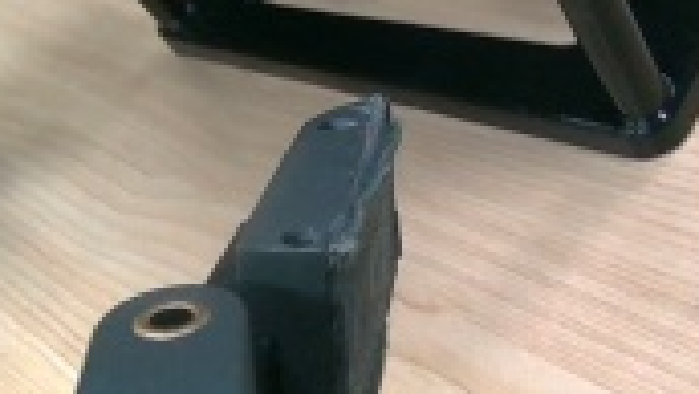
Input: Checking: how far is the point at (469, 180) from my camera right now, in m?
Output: Its depth is about 0.279m.
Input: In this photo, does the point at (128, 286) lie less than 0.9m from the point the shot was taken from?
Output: yep
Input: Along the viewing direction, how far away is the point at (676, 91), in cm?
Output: 23.8cm from the camera.
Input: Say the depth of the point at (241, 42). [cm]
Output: Estimated at 38.1cm.
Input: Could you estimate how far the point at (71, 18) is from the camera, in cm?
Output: I'd say 51.1cm.
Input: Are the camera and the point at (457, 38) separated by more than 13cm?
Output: yep
